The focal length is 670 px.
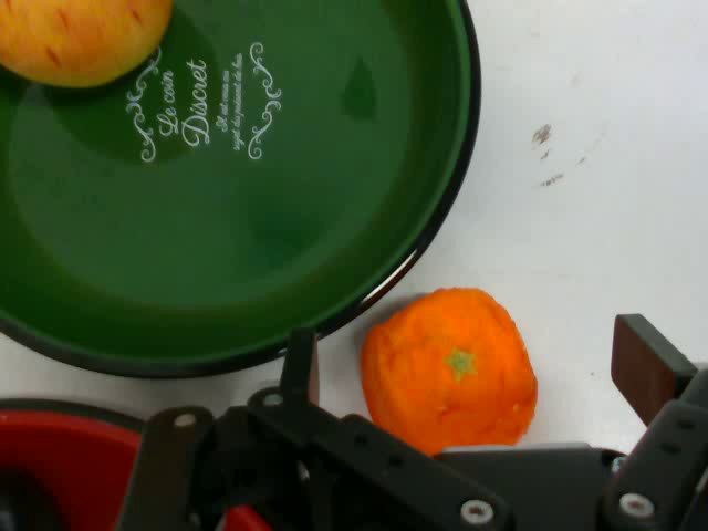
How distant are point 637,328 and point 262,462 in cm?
10.1

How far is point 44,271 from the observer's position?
25.3cm

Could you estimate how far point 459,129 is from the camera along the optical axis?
0.24 m

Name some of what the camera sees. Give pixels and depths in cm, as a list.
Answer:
- small orange (448,371): 20.5 cm
- green plate (278,221): 26.4 cm
- red plate (43,466): 22.8 cm

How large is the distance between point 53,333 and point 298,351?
0.11 meters

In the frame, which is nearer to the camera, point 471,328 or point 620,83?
point 471,328

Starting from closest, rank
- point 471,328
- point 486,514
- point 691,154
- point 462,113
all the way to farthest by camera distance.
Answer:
point 486,514
point 471,328
point 462,113
point 691,154

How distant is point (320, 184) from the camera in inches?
10.50

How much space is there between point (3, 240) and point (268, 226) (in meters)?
0.10

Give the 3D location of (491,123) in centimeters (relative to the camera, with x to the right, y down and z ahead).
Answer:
(5.6, -5.8, 27.7)

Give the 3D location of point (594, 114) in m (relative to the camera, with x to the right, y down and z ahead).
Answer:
(0.098, -0.062, 0.277)

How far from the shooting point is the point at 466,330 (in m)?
0.21

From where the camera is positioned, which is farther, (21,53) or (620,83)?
(620,83)

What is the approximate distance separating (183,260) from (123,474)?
8.0 centimetres

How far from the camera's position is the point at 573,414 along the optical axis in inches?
9.76

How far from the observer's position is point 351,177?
0.874 feet

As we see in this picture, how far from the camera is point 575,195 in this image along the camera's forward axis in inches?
10.57

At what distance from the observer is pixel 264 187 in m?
0.27
